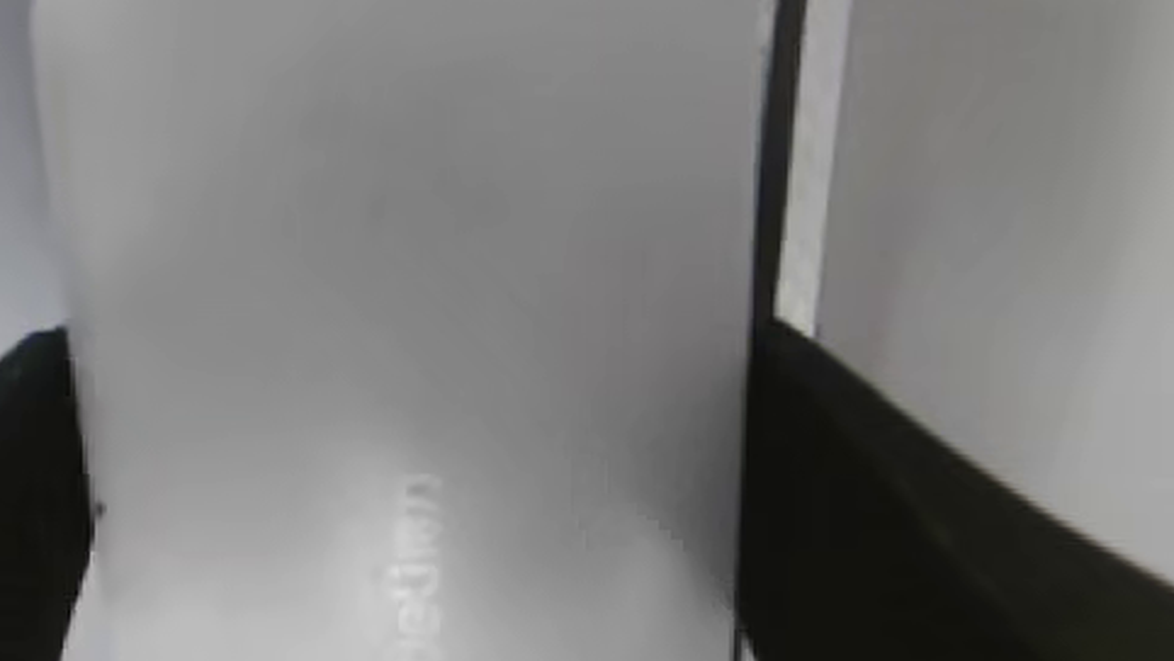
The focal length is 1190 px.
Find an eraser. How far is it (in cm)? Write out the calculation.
Position in the image: (407, 227)
Opposite edges: (71, 308), (747, 308)
Apparent span = 747 − 71 = 676 px
Physical span ≈ 6.0 cm
Distance = focal length × physical span ÷ apparent span = 1190 × 6.0 ÷ 676 = 10.6 cm
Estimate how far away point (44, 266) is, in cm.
15.0
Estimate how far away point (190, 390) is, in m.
0.11
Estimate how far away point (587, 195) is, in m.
0.10
